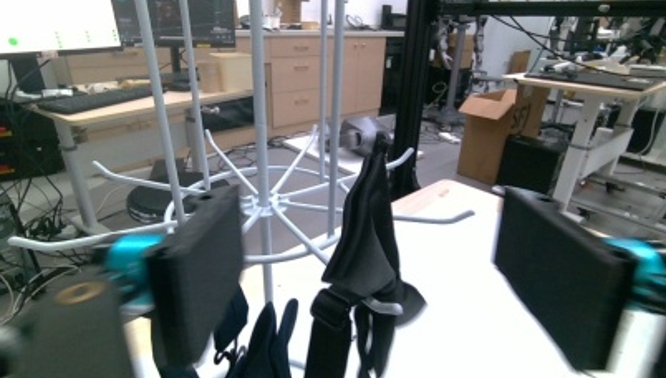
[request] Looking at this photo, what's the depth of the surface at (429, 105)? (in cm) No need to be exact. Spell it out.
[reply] Three hundred fifty-eight centimetres.
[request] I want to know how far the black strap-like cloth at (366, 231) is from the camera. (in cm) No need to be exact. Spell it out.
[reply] Thirteen centimetres.
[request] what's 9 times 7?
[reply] 63
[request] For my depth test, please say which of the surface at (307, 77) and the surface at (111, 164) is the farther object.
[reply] The surface at (307, 77).
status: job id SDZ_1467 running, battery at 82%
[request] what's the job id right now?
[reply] SDZ_1467
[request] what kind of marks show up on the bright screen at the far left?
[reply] small green dots
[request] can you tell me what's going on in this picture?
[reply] a gripper's two dark pads frame a grey metal rack with hooks, with black strappy fabric hanging from it, in a cluttered lab or workshop.
